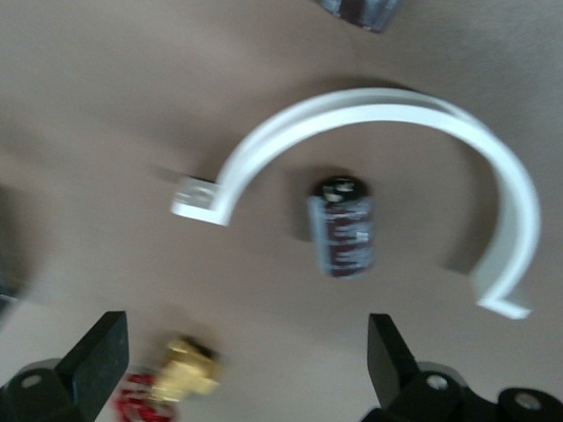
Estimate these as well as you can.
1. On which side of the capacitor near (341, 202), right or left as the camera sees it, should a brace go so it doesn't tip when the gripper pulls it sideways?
left
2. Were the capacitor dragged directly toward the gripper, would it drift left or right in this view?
left
